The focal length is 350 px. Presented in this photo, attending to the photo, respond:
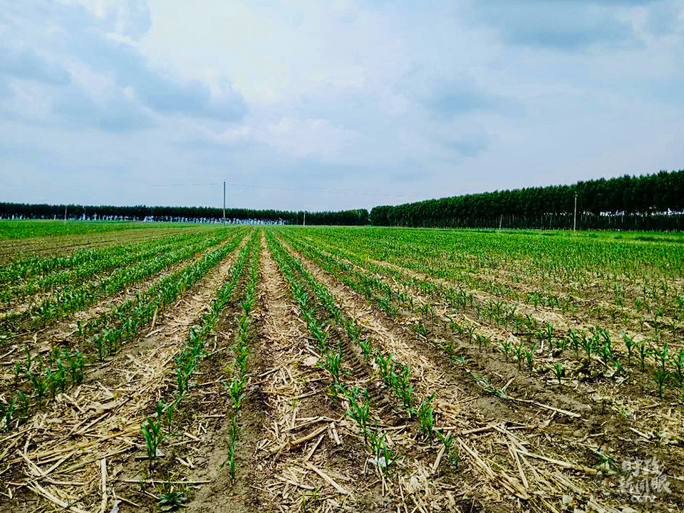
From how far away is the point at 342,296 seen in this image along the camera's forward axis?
9078 millimetres

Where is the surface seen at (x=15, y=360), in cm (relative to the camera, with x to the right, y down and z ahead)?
(-462, 147, 496)

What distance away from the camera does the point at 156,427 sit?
121 inches

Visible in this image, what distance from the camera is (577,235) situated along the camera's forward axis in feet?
117

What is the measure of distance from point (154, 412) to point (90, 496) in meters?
1.11

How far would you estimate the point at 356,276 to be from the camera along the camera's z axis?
11.9 m

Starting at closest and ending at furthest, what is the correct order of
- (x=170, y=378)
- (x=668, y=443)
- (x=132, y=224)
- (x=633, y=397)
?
(x=668, y=443) < (x=633, y=397) < (x=170, y=378) < (x=132, y=224)

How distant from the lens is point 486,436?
3289mm

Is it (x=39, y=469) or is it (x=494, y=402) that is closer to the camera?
(x=39, y=469)

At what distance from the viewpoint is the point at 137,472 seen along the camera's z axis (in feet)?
9.45

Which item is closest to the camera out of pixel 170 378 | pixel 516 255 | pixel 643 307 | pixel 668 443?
pixel 668 443

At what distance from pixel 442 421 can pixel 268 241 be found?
27.3 m

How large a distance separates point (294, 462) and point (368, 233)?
136 feet

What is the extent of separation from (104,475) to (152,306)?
16.6 ft

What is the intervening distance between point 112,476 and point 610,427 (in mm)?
4401

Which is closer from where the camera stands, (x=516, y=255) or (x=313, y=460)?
(x=313, y=460)

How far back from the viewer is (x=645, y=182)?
4344 centimetres

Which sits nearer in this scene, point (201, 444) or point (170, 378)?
point (201, 444)

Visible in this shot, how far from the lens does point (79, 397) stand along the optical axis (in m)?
4.01

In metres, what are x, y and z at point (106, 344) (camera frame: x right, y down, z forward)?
(-3.68, 1.38, 5.48)

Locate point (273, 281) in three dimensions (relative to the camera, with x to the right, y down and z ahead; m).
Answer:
(-2.21, 0.81, 11.30)

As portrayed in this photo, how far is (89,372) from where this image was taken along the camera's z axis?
4.62m

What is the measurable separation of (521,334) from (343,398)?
3525 mm
